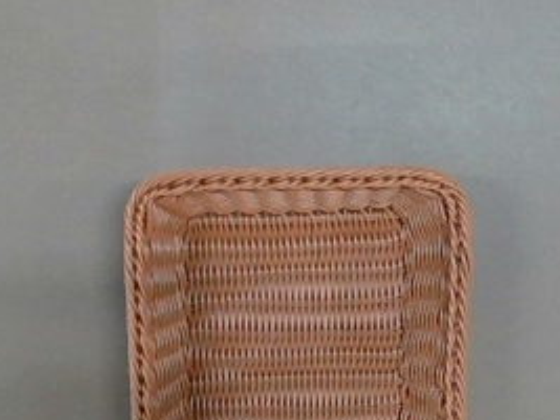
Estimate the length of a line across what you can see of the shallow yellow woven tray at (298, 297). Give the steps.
Real size: about 24.1 cm
Edges: (132, 397), (463, 393)
Apparent size = sqrt((463 - 132)^2 + (397 - 393)^2) = 331 px
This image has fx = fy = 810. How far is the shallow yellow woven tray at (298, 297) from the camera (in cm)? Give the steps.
Depth = focal length * real size / apparent size = 810 * 24.1 / 331 = 59.0 cm
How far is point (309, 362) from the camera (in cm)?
64.4
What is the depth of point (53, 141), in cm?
61.9
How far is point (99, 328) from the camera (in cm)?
64.1
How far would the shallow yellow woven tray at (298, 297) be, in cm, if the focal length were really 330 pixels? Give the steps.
Depth = focal length * real size / apparent size = 330 * 24.1 / 331 = 24.0 cm
